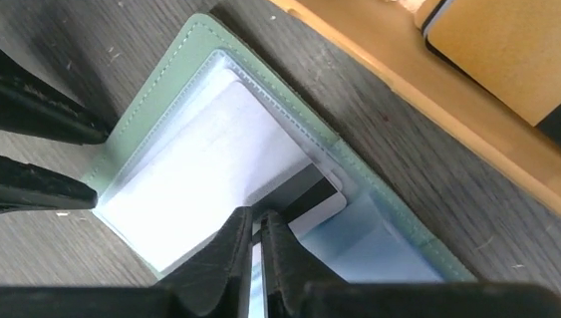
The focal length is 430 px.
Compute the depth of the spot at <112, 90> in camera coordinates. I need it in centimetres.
16.0 cm
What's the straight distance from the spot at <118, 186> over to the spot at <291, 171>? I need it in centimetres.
7.3 cm
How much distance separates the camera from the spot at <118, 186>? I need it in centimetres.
16.7 cm
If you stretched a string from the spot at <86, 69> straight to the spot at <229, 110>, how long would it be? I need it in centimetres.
6.4 cm
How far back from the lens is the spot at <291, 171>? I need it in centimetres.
13.9 cm
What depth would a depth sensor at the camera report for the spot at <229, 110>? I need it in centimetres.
13.8 cm
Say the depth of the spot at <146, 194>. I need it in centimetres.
16.2 cm
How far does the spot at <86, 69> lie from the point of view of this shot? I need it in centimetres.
16.0 cm
